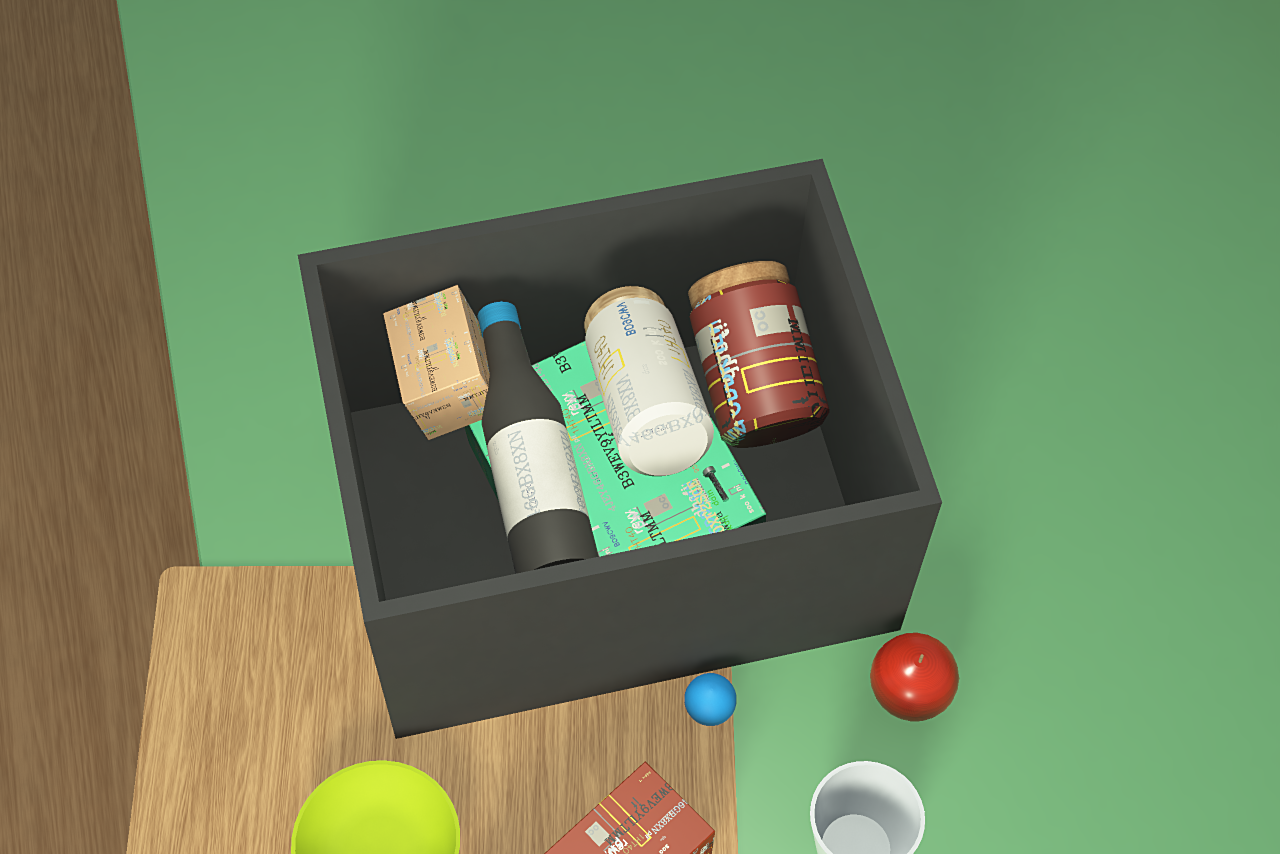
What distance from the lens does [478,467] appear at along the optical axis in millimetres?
1590

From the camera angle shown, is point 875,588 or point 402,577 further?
point 402,577

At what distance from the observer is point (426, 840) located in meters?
1.435

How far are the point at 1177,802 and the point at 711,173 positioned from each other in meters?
0.673

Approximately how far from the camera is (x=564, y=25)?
1.826 m

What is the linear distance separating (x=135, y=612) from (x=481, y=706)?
894 mm

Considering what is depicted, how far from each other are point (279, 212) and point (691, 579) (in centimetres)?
58.8

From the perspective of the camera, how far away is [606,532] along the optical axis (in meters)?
1.430

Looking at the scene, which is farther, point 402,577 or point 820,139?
point 820,139

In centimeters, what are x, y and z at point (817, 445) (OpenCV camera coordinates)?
(14.6, 1.5, 160.5)

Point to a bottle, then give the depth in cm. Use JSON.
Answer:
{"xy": [530, 453], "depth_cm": 138.5}

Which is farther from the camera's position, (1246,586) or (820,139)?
(820,139)

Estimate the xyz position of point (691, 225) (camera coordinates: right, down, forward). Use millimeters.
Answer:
(39, -154, 1493)

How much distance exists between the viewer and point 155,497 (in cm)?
230.2

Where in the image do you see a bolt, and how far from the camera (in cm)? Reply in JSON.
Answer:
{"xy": [715, 482], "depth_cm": 143.6}

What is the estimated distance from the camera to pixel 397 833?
143.8 cm

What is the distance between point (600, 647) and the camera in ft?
4.650

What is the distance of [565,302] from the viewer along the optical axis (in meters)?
1.546

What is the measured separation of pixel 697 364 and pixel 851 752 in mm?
358
